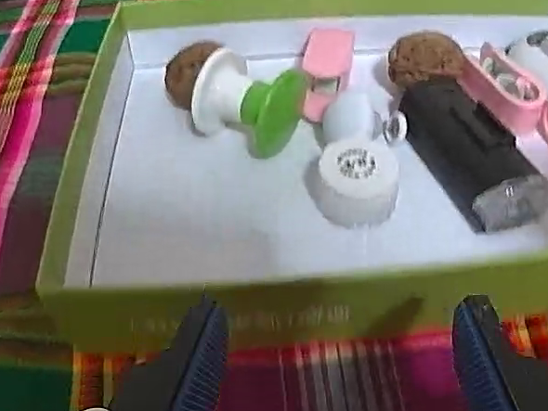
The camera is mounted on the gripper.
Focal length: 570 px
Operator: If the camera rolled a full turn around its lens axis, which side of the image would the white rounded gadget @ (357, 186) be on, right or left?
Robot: Right
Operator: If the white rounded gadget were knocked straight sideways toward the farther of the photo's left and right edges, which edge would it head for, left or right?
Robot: Left
